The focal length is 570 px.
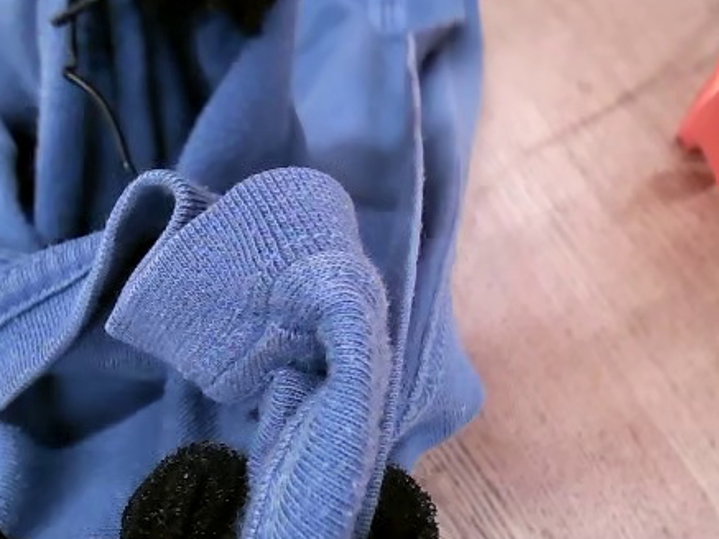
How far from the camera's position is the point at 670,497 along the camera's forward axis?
0.792ft

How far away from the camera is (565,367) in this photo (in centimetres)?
26.2

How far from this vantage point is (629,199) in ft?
0.98

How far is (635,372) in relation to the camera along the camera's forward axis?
10.34 inches

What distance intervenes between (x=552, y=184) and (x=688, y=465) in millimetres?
139

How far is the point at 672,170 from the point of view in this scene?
305 mm

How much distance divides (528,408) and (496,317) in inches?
1.67

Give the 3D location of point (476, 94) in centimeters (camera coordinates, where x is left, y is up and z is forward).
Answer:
(-6.0, 9.2, 31.1)

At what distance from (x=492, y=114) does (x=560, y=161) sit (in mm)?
43

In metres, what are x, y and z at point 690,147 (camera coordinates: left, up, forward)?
(-0.164, 0.061, 0.307)

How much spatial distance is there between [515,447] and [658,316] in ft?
0.30

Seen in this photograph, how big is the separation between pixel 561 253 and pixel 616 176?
0.173 ft

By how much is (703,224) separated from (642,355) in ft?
0.25

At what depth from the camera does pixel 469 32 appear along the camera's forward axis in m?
0.33

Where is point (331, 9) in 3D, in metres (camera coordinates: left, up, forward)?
(0.016, 0.142, 0.314)

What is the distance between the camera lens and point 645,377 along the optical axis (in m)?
0.26

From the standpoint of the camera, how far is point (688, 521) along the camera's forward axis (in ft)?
0.78

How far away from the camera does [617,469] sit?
0.24 meters
